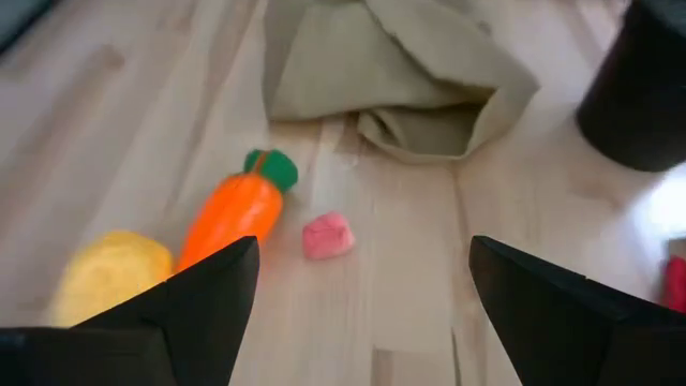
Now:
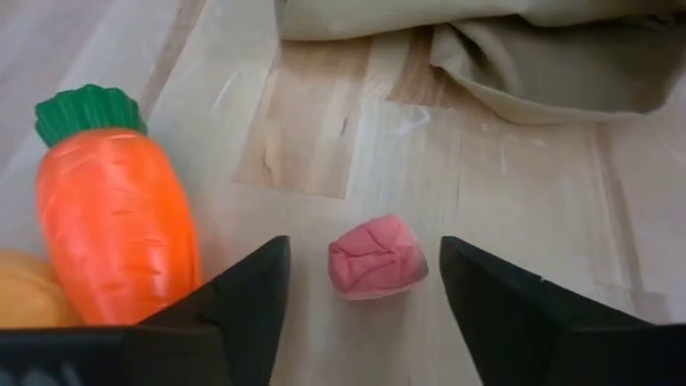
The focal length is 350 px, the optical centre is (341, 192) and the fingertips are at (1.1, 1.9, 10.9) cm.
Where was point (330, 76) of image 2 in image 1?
[300, 141]
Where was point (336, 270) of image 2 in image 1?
[306, 240]
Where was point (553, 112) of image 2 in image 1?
[421, 157]
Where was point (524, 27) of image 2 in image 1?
[406, 110]
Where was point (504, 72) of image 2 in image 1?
[397, 136]
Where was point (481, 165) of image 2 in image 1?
[387, 187]
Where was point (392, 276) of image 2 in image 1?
[335, 240]
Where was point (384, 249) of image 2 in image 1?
[331, 228]
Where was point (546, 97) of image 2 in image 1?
[419, 149]
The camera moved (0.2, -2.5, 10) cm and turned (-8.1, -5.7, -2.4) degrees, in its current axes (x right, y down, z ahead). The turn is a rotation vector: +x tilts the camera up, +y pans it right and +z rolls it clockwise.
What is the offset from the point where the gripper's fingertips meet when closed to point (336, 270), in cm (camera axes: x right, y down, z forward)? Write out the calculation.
In image 1: (306, 240)
Lens distortion: small
Without the rotation = (306, 240) rotated by (8.1, 5.7, 2.4) degrees = (340, 189)
Parallax in y = 189 − 270 = -81 px
Pixels from centre = 189 − 192 = -3 px
Depth = (focal length × move down − pixels from centre × move ahead) / parallax = (350 × (-2.5) − (-3) × 10) / (-81) = (-875 − (-30)) / (-81) = -845 / (-81) = 10.4 cm
Right of the camera = (x − centre x) × depth / focal length = (336 − 341) × 10.4 / 350 = -0.1 cm
Down from the camera = (y − centre y) × depth / focal length = (270 − 192) × 10.4 / 350 = 2.3 cm
From the fingertips = (right, down, depth) − fingertips = (-0.1, 2.3, 10.4) − (1.1, 1.9, 10.9) = (-1.2, 0.4, -0.5) cm
Between the fingers? yes
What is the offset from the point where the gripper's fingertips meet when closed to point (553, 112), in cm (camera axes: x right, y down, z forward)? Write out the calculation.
In image 1: (421, 157)
Lens distortion: small
Without the rotation = (421, 157) rotated by (8.1, 5.7, 2.4) degrees = (464, 109)
Parallax in x = 464 − 553 = -89 px
Pixels from centre = 464 − 341 = 123 px
Depth = (focal length × move right − pixels from centre × move ahead) / parallax = (350 × 0.2 − 123 × 10) / (-89) = (70 − 1230) / (-89) = -1160 / (-89) = 13.0 cm
Right of the camera = (x − centre x) × depth / focal length = (553 − 341) × 13.0 / 350 = 7.9 cm
Down from the camera = (y − centre y) × depth / focal length = (112 − 192) × 13.0 / 350 = -3.0 cm
From the fingertips = (right, down, depth) − fingertips = (7.9, -3.0, 13.0) − (1.1, 1.9, 10.9) = (6.8, -4.9, 2.1) cm
Between the fingers? no
